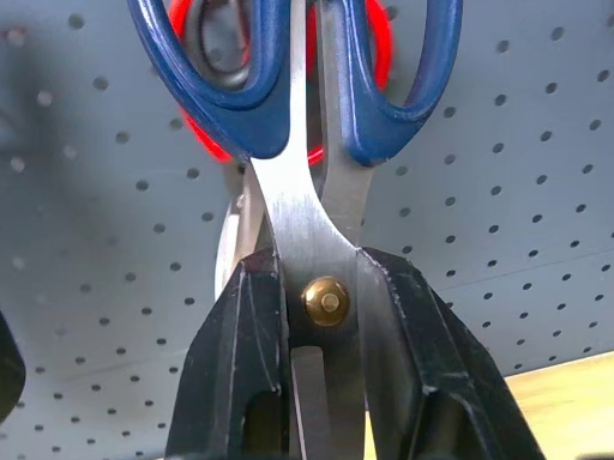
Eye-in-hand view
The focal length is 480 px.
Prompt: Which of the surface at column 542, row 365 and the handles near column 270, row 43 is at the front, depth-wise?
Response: Looks like the handles near column 270, row 43.

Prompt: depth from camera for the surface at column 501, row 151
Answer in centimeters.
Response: 24.7 cm or so.

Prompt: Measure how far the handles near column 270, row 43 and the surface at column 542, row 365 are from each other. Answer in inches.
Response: Straight line: 13.2 in.

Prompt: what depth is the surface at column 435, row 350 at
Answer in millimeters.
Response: It's about 70 mm away.

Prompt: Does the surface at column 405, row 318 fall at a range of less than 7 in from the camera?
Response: Yes.

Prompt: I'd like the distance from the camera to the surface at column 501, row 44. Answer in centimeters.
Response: 21.7 cm from the camera.

